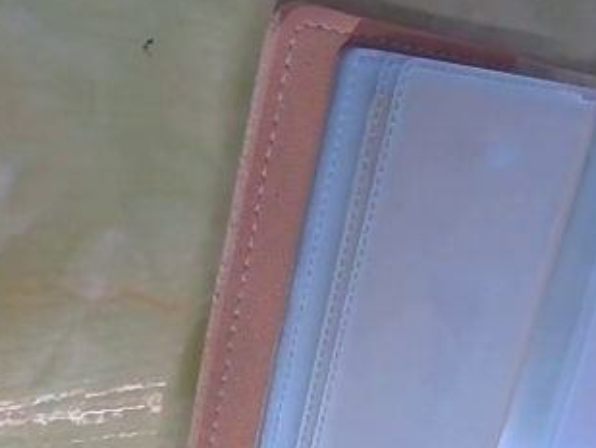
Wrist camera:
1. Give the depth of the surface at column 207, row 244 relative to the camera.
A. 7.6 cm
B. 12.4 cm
B
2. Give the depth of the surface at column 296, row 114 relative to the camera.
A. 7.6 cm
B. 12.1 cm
B
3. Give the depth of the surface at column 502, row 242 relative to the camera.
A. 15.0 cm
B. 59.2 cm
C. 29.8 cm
A
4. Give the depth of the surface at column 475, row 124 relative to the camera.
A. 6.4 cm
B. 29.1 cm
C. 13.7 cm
C
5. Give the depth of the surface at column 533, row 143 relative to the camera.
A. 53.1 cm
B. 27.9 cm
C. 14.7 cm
C
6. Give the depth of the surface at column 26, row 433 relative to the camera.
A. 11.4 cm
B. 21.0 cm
A
